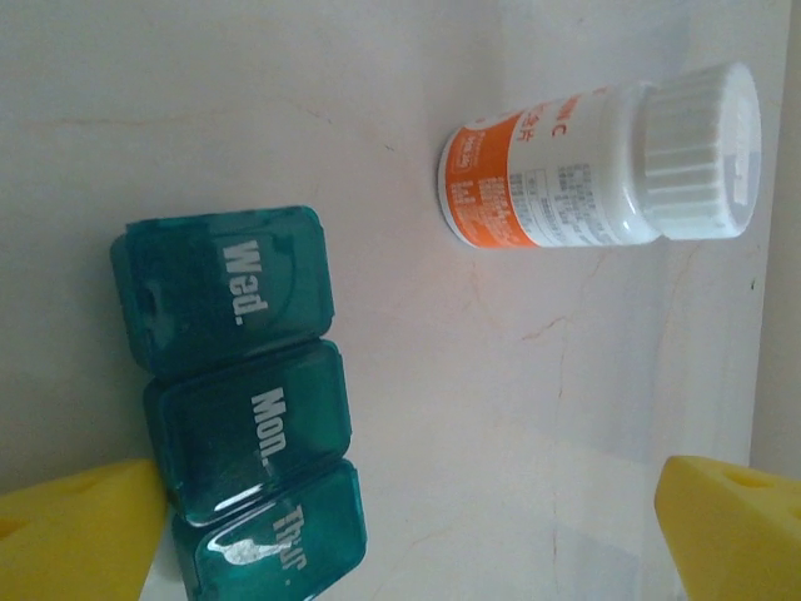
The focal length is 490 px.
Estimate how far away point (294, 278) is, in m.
0.10
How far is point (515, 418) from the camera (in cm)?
20.3
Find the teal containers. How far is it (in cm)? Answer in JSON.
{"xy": [244, 415], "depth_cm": 9.6}
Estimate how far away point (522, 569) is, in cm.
21.4
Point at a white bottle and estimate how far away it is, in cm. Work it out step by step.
Pixel: (588, 164)
Opposite edges: (593, 91), (608, 246)
Apparent size = √((608 - 593)² + (246 - 91)²) = 156 px
Real size ≈ 4.1 cm
Depth = focal length · real size / apparent size = 490 · 4.1 / 156 = 12.9 cm
